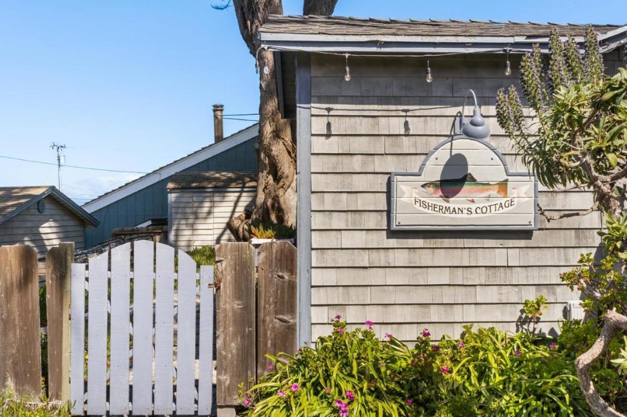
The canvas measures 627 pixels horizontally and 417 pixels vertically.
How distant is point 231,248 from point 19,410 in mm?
2031

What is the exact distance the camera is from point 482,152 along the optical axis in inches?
206

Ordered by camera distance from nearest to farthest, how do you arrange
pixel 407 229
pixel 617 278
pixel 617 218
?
1. pixel 617 218
2. pixel 617 278
3. pixel 407 229

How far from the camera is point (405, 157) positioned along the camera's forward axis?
524cm

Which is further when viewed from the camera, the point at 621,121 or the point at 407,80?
the point at 407,80

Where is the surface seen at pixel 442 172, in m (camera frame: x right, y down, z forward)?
(1.23, -0.34, 5.21)

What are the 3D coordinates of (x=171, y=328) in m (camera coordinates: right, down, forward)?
(-1.21, 1.02, 4.65)

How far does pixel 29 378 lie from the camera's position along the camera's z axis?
4.56 meters

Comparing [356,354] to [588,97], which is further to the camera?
[356,354]

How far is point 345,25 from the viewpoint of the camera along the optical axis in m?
5.72

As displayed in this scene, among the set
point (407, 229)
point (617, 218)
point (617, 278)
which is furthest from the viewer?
point (407, 229)

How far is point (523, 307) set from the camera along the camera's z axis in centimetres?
526

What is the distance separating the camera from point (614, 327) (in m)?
2.82

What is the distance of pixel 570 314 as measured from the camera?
17.0 ft

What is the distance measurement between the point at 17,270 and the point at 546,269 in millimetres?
4781

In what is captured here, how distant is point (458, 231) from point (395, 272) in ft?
2.41

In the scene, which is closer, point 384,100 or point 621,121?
point 621,121

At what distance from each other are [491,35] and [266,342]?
11.4 ft

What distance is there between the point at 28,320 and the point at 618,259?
173 inches

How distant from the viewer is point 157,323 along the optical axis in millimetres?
4637

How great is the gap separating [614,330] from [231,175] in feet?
45.4

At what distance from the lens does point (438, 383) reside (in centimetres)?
402

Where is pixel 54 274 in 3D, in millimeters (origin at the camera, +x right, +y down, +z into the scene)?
(-2148, 551, 4560)
